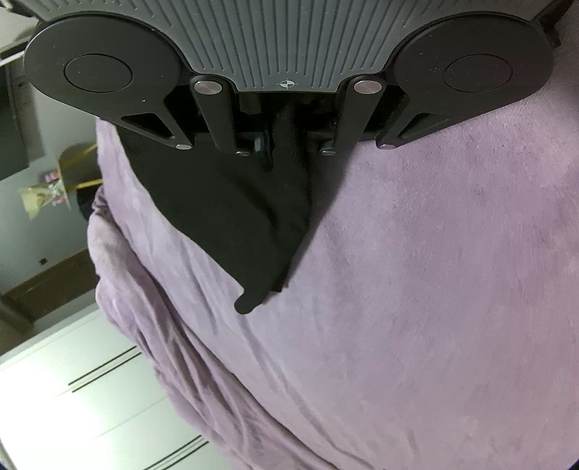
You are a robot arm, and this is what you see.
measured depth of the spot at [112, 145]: 47 cm
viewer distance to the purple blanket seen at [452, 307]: 12 cm
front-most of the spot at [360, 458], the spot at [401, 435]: The spot at [401, 435]
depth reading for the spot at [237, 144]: 10 cm
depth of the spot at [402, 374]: 17 cm
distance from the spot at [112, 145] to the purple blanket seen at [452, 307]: 62 cm
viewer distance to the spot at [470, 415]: 13 cm
